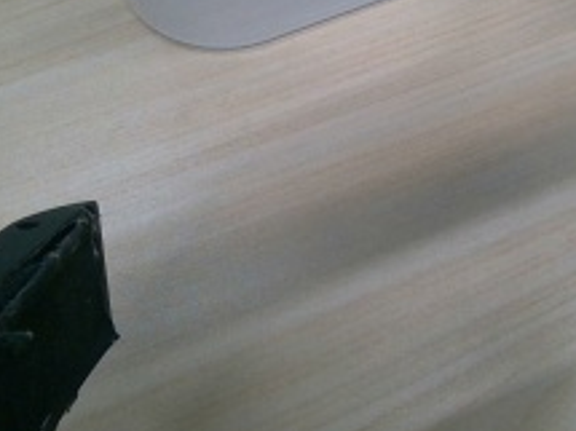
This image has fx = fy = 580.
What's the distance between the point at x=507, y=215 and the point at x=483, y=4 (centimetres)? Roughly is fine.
6 centimetres
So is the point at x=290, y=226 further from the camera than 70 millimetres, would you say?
yep
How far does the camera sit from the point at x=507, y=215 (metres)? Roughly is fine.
0.13 metres
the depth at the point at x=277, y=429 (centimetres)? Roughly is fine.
12 centimetres
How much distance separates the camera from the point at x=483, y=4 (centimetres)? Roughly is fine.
14 centimetres
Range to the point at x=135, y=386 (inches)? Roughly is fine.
5 inches
